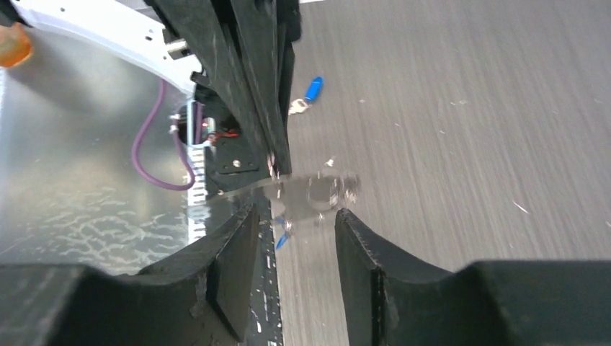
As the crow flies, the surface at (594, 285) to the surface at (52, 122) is 27.4 inches.
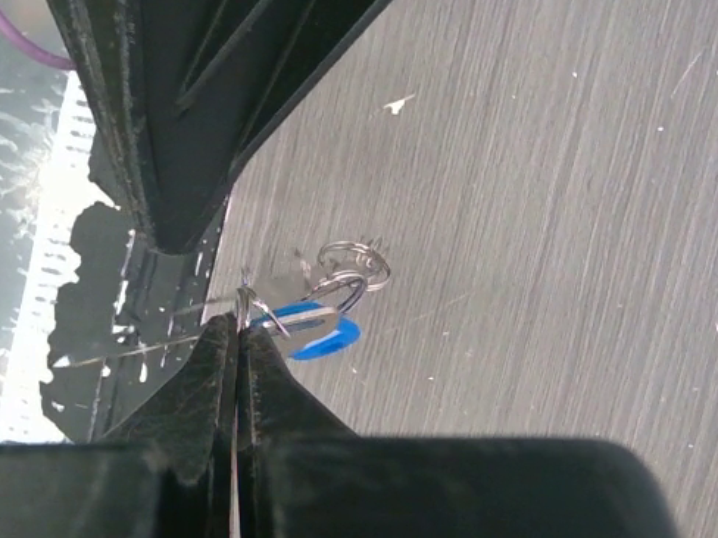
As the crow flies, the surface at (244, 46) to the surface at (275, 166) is 13.0 inches.
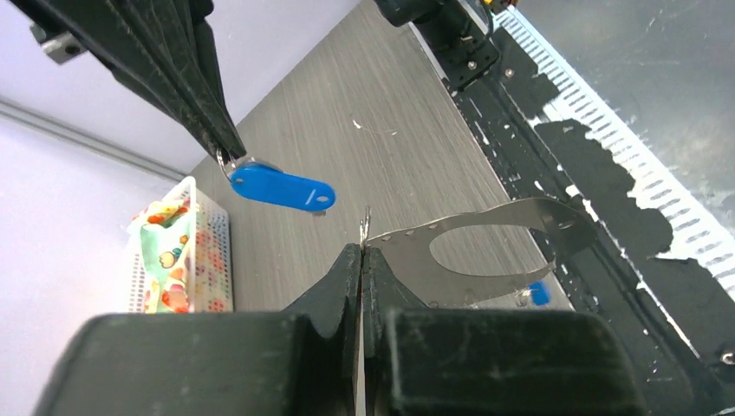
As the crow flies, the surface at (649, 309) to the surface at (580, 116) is 7.9 inches.
